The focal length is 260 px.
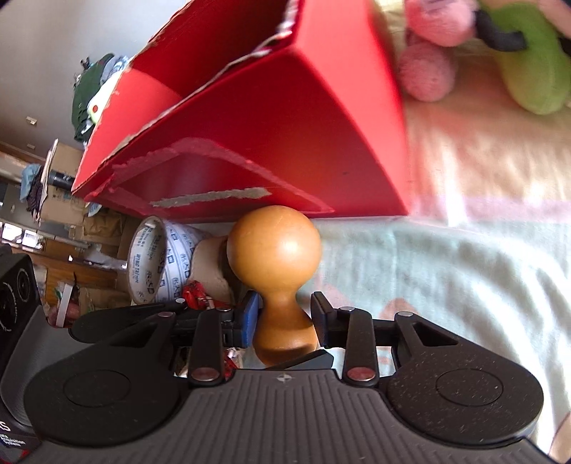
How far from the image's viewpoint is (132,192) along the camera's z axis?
175 millimetres

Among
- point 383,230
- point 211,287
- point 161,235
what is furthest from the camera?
point 161,235

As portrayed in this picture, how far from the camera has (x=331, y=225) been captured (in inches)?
6.99

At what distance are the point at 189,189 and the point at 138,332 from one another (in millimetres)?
103

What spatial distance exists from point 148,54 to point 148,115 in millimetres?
85

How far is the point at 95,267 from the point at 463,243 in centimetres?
287.0

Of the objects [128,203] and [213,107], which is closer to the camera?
[213,107]

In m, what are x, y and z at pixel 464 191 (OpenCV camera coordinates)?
(0.107, -0.024, 0.133)

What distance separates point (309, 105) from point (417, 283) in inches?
4.59

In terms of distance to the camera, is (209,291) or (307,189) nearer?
(307,189)

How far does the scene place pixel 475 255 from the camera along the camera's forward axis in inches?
4.72

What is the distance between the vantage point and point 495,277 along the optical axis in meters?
0.11

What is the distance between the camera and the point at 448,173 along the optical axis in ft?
0.46

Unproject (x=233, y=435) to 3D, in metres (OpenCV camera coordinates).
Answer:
(-0.010, 0.038, 0.039)

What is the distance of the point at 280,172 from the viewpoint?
4.67 inches

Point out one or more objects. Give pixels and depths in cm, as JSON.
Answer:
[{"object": "pale green blanket", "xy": [446, 278], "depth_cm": 12.9}, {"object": "red cardboard box", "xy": [286, 125], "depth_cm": 8.3}, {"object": "brown gourd", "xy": [277, 275], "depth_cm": 12.5}]

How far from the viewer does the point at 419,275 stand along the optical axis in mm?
139

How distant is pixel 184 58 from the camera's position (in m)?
0.26
